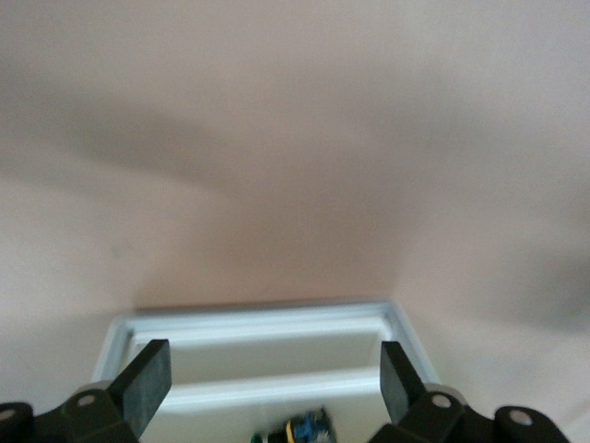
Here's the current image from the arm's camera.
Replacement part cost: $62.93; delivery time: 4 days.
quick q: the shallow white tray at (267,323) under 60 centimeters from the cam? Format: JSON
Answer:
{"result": true}
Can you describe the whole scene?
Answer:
A pale container with a raised rim sits on a light, plain surface crossed by soft shadows. Two dark gripper fingers reach in from the bottom corners, and a small dark item with blue and yellow parts is partly visible between them at the bottom edge.
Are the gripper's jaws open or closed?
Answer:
They are open.
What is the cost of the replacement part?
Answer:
The replacement part costs $62.93.
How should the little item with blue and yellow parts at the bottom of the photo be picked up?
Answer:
Grip it gently around its body with light pressure, since it is small and could be easily damaged.
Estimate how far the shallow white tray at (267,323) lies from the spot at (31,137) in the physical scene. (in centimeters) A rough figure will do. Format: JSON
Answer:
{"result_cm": 25}
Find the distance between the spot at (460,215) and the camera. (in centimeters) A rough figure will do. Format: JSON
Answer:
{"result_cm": 34}
